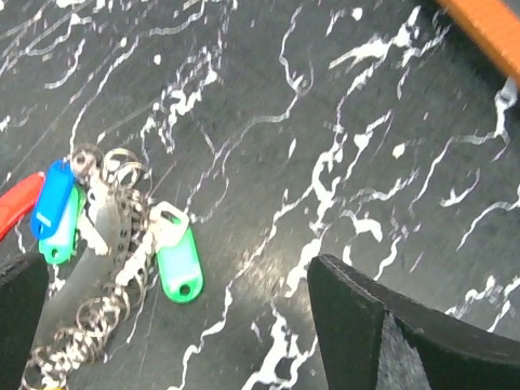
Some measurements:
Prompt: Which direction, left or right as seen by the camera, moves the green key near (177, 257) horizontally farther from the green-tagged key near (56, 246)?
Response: right

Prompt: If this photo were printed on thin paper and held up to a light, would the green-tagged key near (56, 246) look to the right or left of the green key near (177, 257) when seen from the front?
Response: left

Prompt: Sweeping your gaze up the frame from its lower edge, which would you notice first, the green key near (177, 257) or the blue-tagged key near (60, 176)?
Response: the green key

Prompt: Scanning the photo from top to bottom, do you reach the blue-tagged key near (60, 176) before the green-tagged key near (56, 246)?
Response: yes

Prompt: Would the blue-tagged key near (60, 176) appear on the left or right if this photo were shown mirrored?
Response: right

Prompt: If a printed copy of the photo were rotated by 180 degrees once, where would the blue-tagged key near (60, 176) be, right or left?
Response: right

